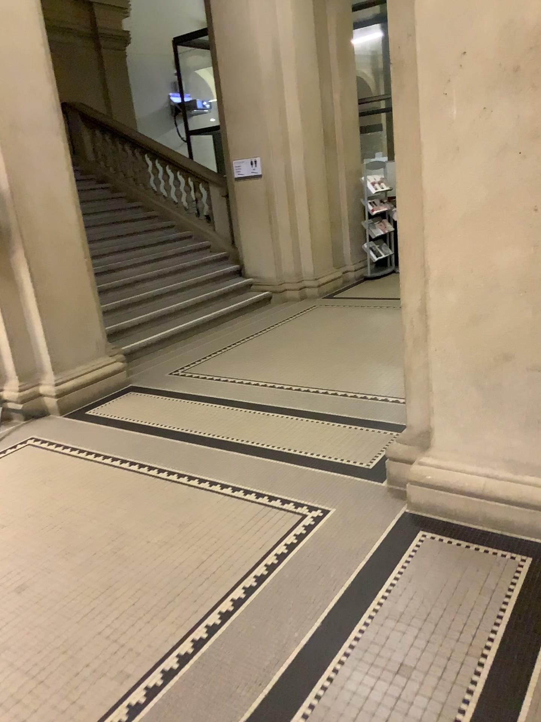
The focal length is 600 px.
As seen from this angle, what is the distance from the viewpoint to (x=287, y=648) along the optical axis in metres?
2.11

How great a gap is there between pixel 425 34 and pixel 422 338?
126 cm

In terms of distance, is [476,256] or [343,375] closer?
[476,256]

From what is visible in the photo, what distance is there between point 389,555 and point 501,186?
1.57 metres

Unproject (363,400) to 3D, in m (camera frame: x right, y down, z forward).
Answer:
(0.67, 0.34, 4.23)

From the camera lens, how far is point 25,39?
425cm

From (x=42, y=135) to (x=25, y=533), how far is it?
2923 millimetres

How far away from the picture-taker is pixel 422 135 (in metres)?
2.47

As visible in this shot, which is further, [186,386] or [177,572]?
[186,386]

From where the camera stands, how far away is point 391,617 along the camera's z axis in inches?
86.3

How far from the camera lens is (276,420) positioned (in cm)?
413

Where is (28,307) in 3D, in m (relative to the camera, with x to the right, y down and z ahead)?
(-1.85, -0.35, 4.57)

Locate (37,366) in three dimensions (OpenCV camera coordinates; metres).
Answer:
(-1.83, 0.11, 4.69)

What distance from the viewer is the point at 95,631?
229 cm

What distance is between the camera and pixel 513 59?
2.15m

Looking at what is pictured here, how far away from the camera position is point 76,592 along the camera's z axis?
2.54 metres

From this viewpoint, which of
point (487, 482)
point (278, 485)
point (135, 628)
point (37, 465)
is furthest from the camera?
point (37, 465)

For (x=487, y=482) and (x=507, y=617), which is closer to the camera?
(x=507, y=617)

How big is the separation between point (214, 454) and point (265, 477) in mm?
483

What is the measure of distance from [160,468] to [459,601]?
76.4 inches

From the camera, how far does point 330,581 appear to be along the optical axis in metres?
2.42

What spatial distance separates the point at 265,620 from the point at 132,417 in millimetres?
2457

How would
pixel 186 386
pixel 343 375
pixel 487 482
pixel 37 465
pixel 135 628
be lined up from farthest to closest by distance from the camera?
pixel 186 386 > pixel 343 375 > pixel 37 465 > pixel 487 482 > pixel 135 628
